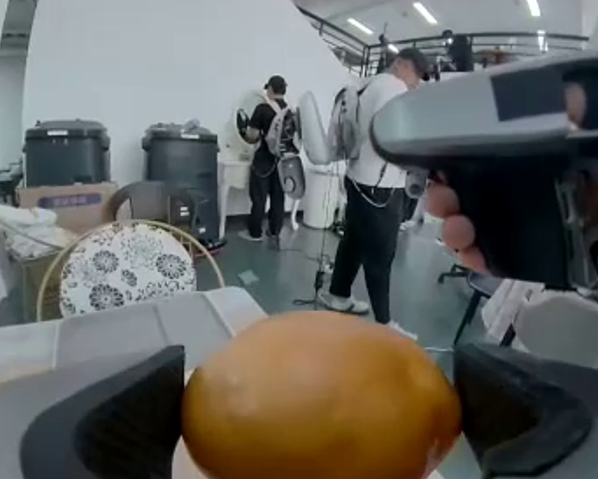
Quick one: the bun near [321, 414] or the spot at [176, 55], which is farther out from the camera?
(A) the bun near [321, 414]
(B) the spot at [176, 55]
B
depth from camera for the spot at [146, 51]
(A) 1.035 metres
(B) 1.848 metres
B
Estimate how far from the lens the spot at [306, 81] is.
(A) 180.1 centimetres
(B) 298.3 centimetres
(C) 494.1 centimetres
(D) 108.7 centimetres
B
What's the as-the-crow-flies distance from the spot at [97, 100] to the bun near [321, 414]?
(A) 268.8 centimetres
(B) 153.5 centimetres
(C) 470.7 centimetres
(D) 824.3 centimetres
A
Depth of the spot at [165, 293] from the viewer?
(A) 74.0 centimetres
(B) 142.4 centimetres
A
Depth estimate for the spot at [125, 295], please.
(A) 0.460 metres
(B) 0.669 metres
B
